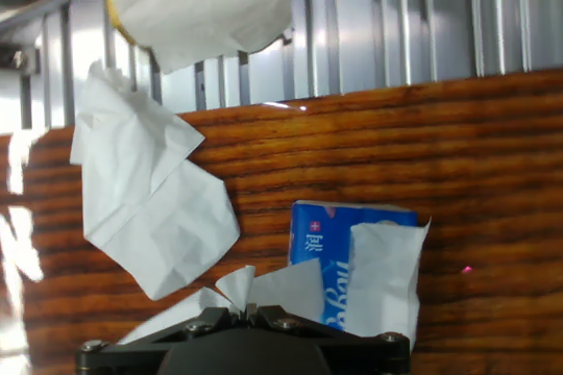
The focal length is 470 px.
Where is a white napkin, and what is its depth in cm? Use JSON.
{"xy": [161, 224], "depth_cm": 40.4}
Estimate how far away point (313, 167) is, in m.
0.410
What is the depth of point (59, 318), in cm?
42.3
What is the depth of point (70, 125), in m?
0.424
